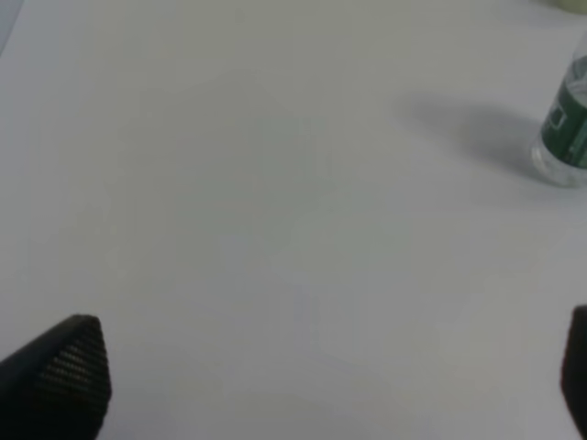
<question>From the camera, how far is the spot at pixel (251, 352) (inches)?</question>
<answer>Approximately 13.8 inches</answer>
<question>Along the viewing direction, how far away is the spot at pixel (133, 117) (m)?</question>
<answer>Approximately 0.498 meters</answer>
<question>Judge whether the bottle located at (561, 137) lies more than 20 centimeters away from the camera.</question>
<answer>Yes</answer>
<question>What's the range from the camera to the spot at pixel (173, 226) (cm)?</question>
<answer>Approximately 41.7 centimeters</answer>
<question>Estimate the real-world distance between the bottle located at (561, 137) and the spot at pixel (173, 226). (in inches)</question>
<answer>Approximately 11.0 inches</answer>
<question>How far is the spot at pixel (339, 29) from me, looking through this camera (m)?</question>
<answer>Approximately 0.566 meters</answer>
